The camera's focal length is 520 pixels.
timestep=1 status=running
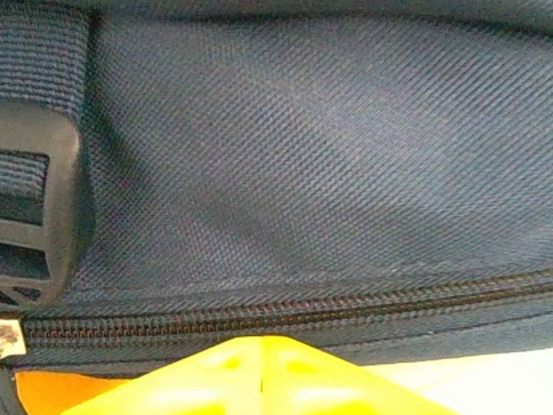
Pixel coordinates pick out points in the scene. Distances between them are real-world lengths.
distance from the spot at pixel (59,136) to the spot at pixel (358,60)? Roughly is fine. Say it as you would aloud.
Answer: six centimetres
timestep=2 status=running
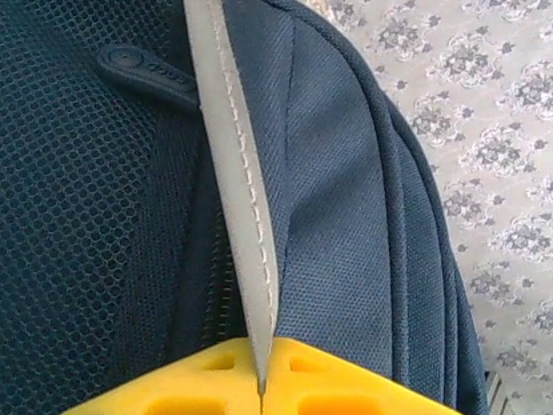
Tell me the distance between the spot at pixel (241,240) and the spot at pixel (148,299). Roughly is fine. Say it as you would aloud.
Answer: three centimetres
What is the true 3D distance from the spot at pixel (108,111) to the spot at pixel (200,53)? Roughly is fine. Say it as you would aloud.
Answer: three centimetres
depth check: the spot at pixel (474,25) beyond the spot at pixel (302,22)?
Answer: yes
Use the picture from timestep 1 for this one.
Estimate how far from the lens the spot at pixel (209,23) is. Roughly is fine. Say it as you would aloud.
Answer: eleven centimetres
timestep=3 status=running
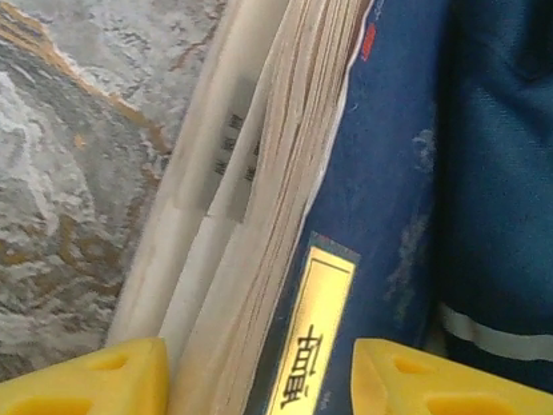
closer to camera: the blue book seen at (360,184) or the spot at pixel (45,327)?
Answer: the spot at pixel (45,327)
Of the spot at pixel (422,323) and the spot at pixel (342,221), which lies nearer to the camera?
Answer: the spot at pixel (342,221)
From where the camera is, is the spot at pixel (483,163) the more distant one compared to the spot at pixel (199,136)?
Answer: yes
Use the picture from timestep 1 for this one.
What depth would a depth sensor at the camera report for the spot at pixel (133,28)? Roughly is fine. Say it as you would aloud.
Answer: eleven centimetres
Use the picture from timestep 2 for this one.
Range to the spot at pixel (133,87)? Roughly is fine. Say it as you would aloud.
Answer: twelve centimetres
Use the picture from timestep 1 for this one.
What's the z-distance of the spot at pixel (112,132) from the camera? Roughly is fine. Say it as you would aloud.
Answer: eleven centimetres
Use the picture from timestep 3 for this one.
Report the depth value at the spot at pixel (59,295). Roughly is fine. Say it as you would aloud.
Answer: nine centimetres
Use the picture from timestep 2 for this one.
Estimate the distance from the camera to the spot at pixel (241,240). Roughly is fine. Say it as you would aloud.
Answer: nine centimetres
